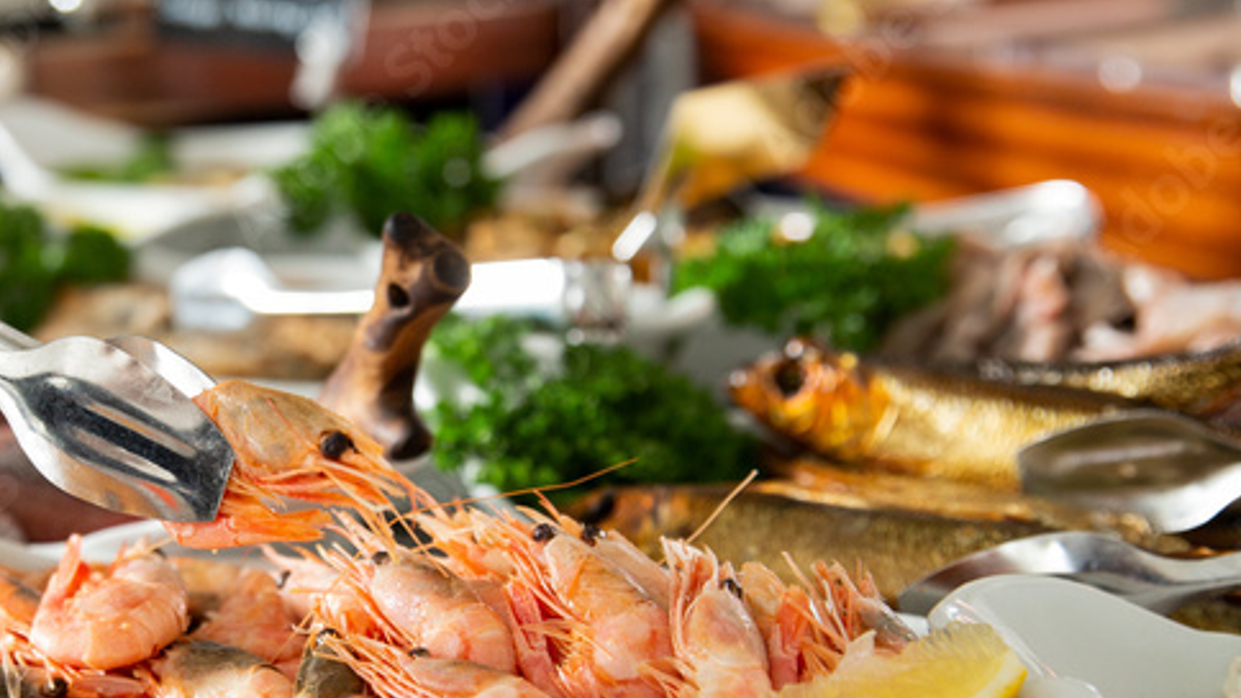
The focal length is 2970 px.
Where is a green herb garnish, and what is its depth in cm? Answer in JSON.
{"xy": [573, 414], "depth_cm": 95.4}
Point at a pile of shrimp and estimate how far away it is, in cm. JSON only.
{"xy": [332, 660], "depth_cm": 74.8}
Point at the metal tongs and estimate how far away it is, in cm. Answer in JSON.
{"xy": [32, 383], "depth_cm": 80.8}
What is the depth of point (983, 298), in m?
1.149
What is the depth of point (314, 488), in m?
0.821
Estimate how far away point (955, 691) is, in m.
0.710
